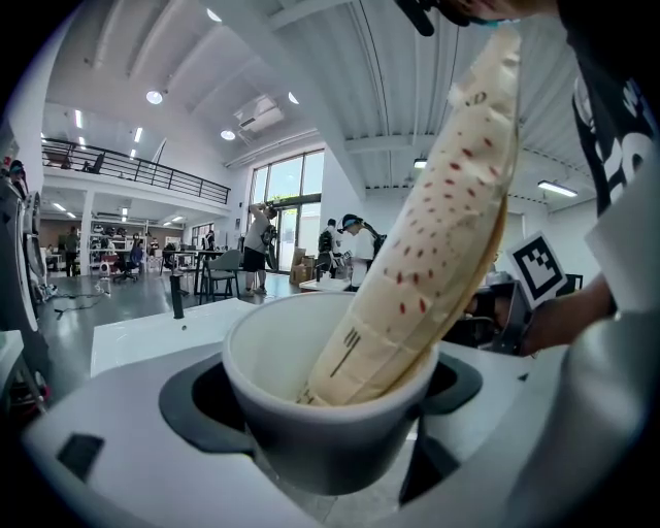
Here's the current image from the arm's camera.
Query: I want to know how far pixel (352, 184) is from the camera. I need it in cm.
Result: 300.9
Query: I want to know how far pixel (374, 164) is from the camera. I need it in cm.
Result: 265.0
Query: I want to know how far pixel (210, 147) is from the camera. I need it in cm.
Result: 445.4
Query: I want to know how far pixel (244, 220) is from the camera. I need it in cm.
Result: 563.2
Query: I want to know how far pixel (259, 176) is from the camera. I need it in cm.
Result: 574.0
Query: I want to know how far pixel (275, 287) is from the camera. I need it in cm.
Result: 337.2
